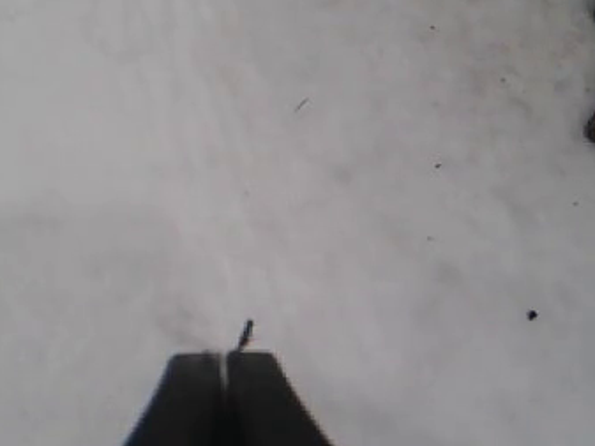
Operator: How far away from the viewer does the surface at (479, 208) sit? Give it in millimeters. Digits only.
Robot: 266
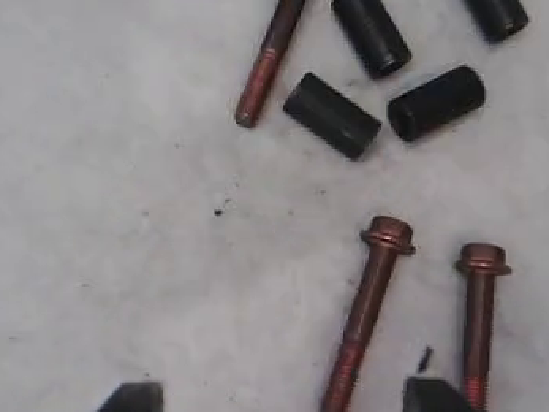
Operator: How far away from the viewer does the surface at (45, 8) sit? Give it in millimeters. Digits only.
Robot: 261
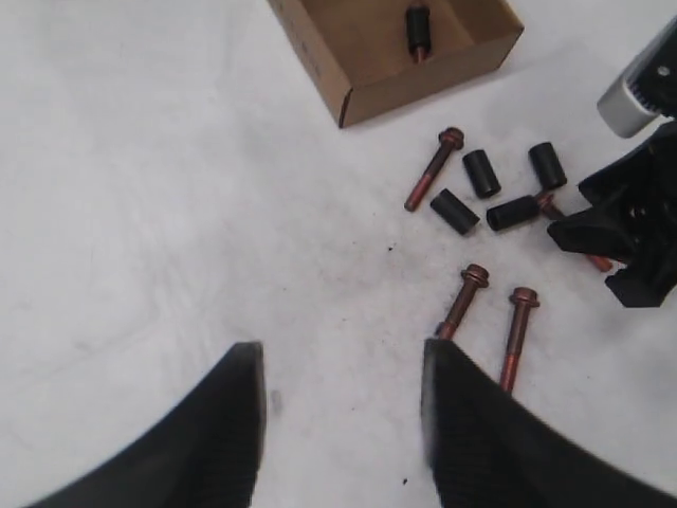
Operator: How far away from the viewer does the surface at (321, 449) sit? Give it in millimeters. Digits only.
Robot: 315
